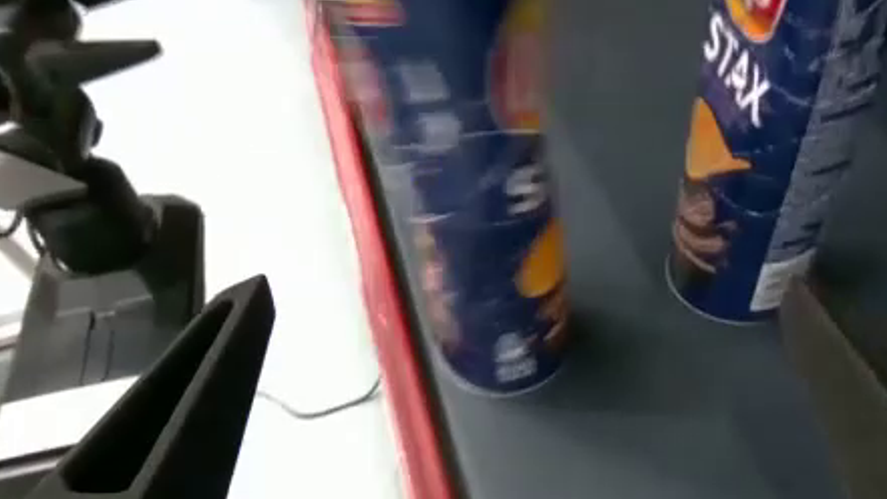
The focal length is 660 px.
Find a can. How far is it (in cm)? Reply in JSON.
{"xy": [799, 11], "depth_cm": 19.4}
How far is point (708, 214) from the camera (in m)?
0.275
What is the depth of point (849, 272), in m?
0.326
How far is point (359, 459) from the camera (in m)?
1.331
